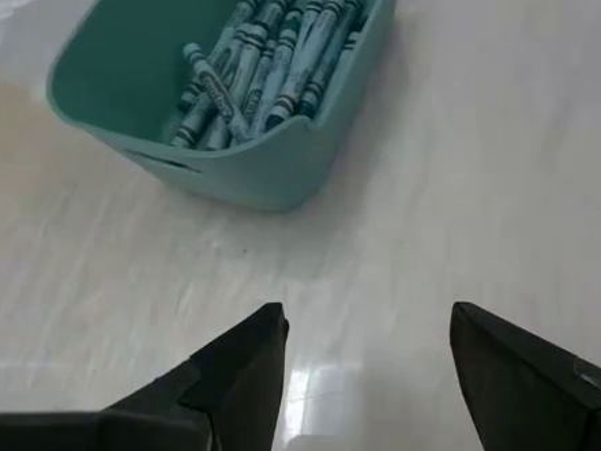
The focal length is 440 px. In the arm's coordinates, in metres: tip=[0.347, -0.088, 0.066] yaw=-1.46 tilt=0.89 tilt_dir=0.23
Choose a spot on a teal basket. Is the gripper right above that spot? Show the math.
Teal basket: pixel (121, 71)
Going straight down, the gripper lands at: (377, 374)
Gap right in the image ≈ -0.099 m
Gap up in the image ≈ 0.122 m
Image right, in the arm's axes = (cos(yaw), sin(yaw)) = (cos(-1.46), sin(-1.46)) = (0.111, -0.994)
Image up, in the arm's axes = (-sin(yaw), cos(yaw)) = (0.994, 0.111)
Move = gap right · image right + gap up · image up = -0.099 · (0.111, -0.994) + 0.122 · (0.994, 0.111) = (0.110, 0.112) m
Target = tip + move = (0.347, -0.088) + (0.110, 0.112) = (0.457, 0.024) m
Distance to move = √(0.110² + 0.112²) = 0.157 m
Lined up (within 0.02 m)? 0.157 ≥ 0.02, so no
